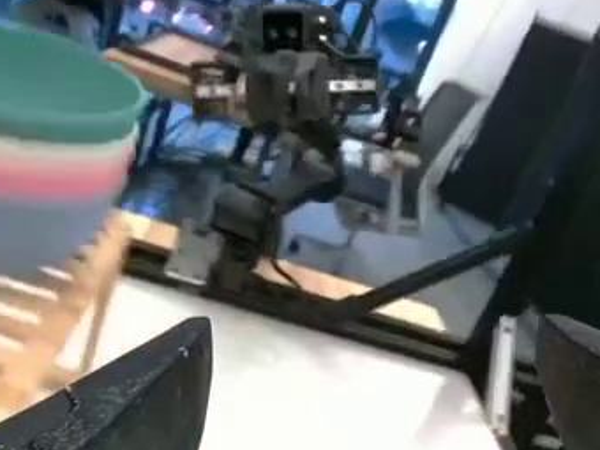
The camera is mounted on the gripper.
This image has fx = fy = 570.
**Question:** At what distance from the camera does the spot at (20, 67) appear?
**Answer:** 15.1 inches.

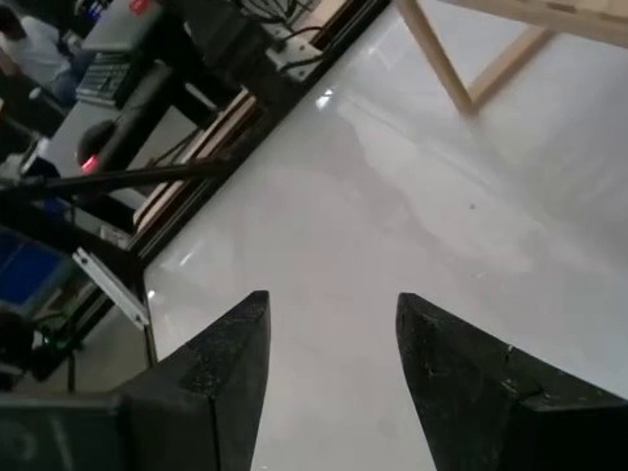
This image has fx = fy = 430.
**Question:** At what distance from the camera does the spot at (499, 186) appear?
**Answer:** 14.7 inches.

